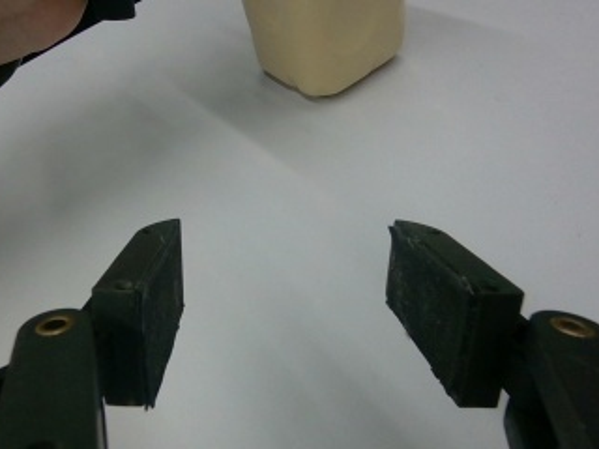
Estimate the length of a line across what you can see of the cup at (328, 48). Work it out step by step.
True size ≈ 9.3 cm
Opposite edges: (255, 48), (399, 48)
Size in pixels = 399 − 255 = 144 px
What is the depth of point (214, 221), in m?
0.220
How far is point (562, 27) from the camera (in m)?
0.251
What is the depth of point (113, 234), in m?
0.233
